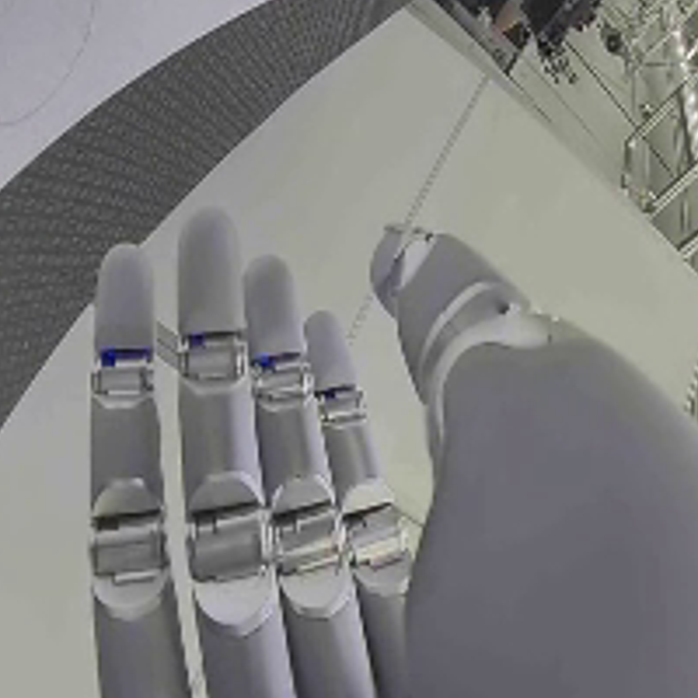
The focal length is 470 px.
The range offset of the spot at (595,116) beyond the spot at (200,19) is 2.3 m.
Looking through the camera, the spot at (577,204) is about 1.3 m away.
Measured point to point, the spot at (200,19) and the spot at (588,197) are 1.3 m apart.
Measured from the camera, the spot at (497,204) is 1.3 m away.
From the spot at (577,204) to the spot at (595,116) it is 1.8 m.
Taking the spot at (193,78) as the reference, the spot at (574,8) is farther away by 1.5 m.
